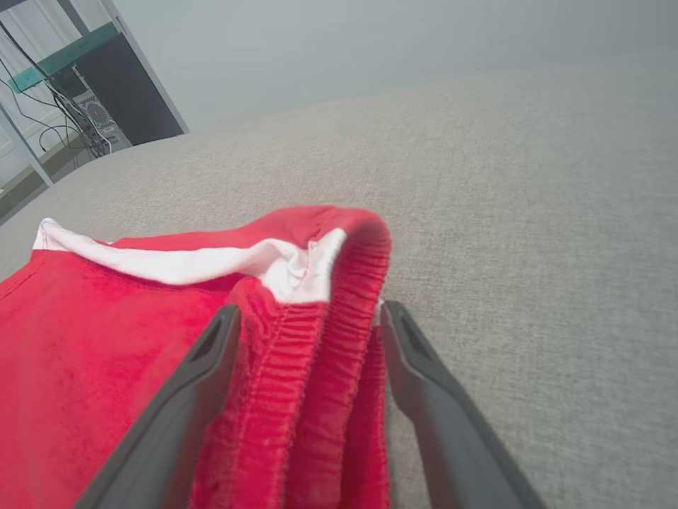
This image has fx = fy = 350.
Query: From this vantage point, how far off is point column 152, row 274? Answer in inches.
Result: Somewhere near 7.3 in.
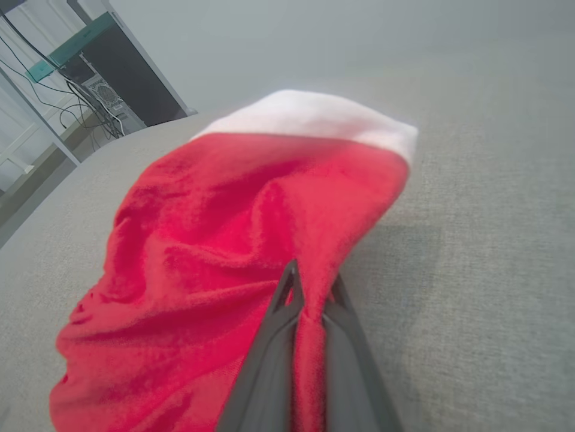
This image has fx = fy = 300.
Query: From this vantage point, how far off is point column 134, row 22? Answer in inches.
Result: Somewhere near 26.7 in.
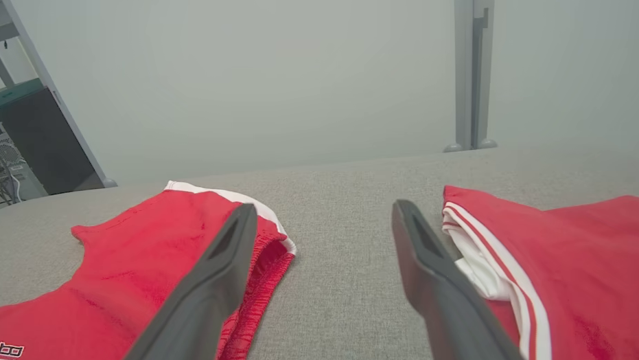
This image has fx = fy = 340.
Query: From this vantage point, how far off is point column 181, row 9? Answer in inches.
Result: Somewhere near 26.1 in.
